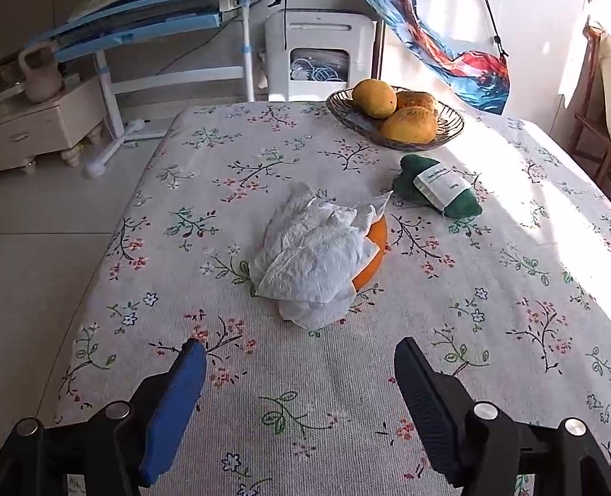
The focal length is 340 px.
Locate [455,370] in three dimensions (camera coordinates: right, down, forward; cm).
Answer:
(7.6, 6.1, 15.1)

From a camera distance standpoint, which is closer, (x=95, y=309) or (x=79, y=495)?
(x=79, y=495)

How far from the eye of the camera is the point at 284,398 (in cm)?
14.1

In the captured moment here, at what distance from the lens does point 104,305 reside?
0.169m

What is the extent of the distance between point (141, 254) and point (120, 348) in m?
0.069

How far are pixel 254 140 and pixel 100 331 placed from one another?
219 millimetres

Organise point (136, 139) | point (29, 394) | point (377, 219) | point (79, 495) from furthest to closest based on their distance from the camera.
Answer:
point (136, 139) > point (29, 394) > point (377, 219) > point (79, 495)

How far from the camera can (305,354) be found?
159 millimetres

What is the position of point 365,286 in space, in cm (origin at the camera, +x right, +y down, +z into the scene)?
(3.4, 2.2, 18.9)

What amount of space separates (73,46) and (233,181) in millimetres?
953

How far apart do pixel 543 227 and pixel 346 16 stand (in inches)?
38.13

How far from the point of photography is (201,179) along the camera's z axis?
0.839ft

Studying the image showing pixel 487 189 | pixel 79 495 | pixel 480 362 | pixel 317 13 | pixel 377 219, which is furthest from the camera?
pixel 317 13

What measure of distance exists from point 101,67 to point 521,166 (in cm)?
134.7

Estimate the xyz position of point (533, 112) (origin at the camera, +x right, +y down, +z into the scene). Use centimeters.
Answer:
(90.7, -54.4, 103.7)

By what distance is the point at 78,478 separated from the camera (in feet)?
0.325

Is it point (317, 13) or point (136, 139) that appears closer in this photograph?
point (317, 13)

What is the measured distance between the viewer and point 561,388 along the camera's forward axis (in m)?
0.136

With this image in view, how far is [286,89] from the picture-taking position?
3.489ft

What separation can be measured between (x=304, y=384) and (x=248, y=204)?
5.40 inches

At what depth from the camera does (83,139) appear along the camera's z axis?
3.881ft

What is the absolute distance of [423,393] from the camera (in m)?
0.084

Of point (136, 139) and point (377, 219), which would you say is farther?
point (136, 139)
